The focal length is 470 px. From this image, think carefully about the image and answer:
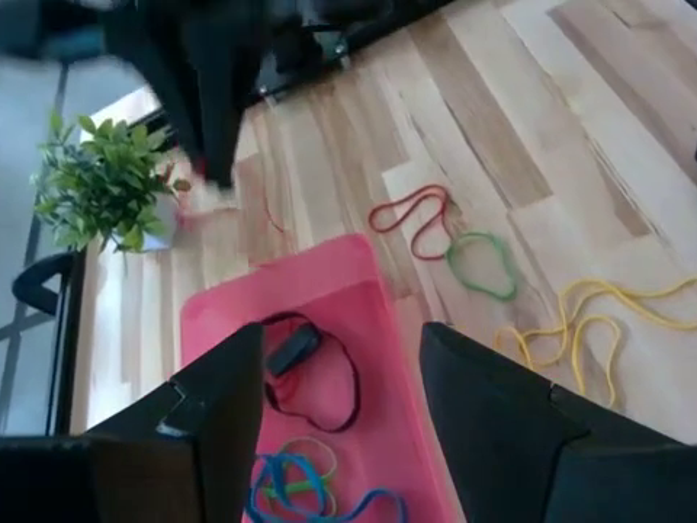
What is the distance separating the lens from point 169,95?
0.645 ft

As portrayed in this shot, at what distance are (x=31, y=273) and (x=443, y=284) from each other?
0.52m

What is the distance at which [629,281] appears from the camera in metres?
0.37

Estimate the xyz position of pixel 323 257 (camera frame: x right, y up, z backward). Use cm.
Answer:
(-2.3, 0.3, -41.6)

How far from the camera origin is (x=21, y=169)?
2.77m

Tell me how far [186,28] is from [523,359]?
319mm

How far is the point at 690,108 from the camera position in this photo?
41.7 cm

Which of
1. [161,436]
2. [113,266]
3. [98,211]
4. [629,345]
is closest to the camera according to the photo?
[161,436]

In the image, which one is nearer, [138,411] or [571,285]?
[138,411]

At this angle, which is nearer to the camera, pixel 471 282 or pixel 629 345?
pixel 629 345

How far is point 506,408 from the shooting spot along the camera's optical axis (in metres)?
0.07

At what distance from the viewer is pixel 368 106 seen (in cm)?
55.9

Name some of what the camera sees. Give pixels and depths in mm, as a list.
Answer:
- bin [222,323]: 460 mm

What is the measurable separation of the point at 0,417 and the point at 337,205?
209.1 cm

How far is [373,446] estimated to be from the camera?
14.76 inches

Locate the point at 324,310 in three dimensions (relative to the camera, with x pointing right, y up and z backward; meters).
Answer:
(-0.024, -0.046, -0.449)

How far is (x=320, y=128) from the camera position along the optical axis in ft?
1.87
